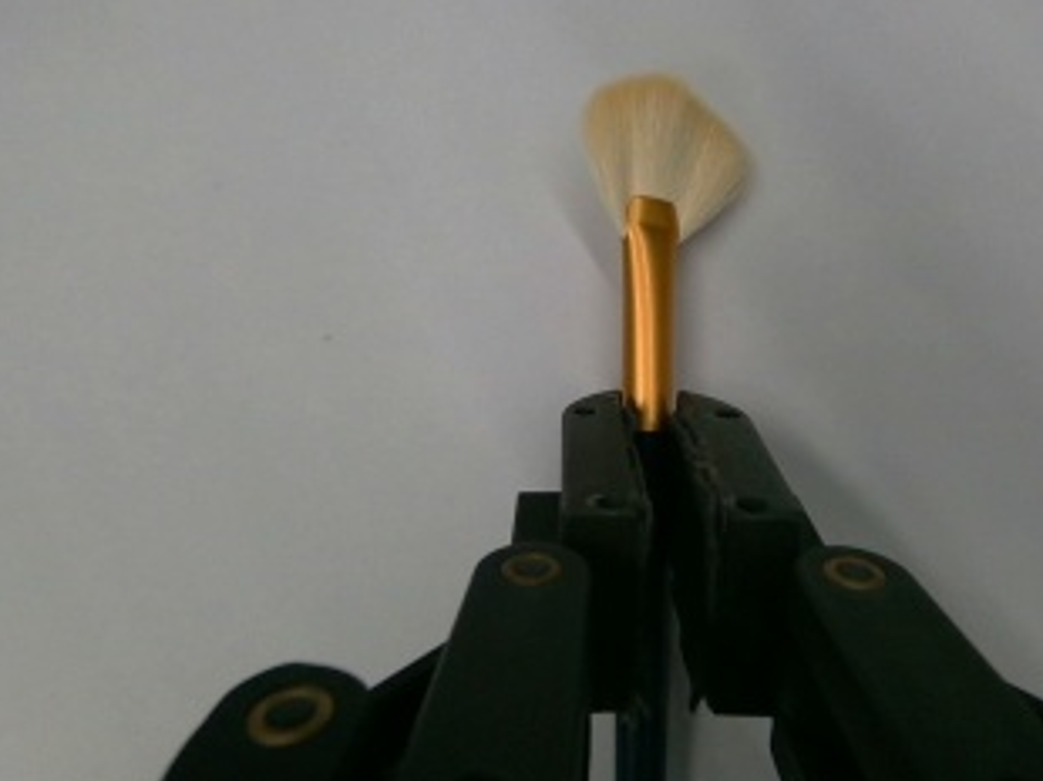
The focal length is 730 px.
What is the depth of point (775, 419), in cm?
11.2
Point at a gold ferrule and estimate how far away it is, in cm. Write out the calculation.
Pixel: (651, 220)
Edge pixels: (643, 429), (652, 200)
Size in pixels = √((652 − 643)² + (429 − 200)²) = 229 px
Actual size ≈ 3.0 cm
Depth = focal length × actual size ÷ size in pixels = 730 × 3.0 ÷ 229 = 9.6 cm
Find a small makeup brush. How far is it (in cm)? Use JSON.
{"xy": [661, 146], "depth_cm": 9.9}
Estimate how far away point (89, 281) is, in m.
0.129
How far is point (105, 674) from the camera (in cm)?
11.7
